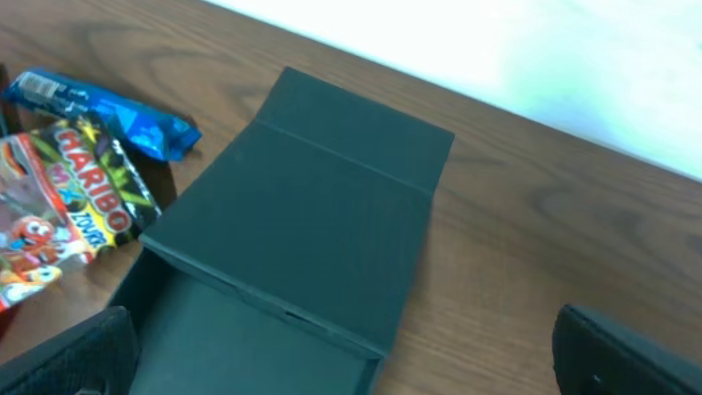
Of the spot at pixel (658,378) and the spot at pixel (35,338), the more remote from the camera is the spot at pixel (35,338).
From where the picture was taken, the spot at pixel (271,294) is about 31.6 centimetres away.
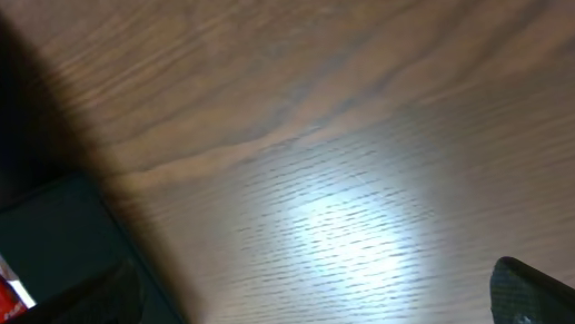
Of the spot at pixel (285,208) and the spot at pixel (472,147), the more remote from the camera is the spot at pixel (285,208).
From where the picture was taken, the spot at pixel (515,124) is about 17.8 centimetres away.
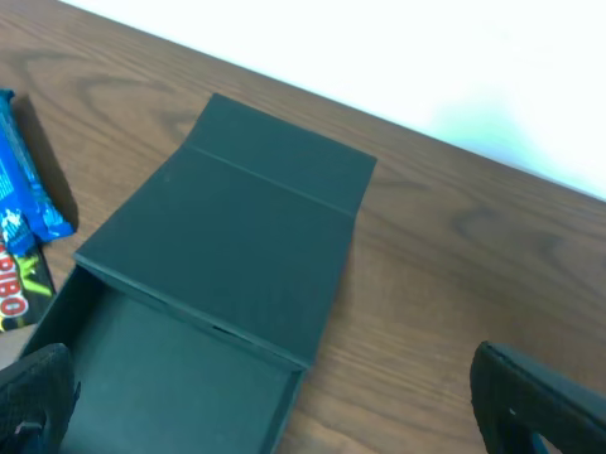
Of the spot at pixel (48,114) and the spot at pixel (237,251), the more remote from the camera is the spot at pixel (48,114).
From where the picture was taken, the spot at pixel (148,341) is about 36.5 centimetres away.
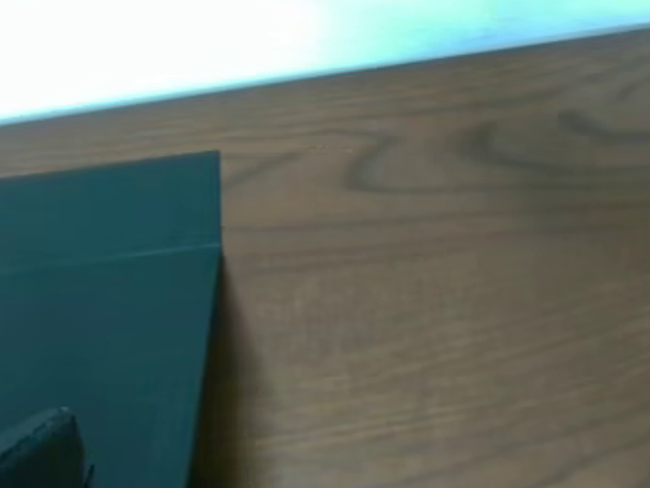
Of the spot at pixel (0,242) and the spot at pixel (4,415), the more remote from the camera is the spot at pixel (0,242).
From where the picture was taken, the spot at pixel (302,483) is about 38.0 centimetres away.
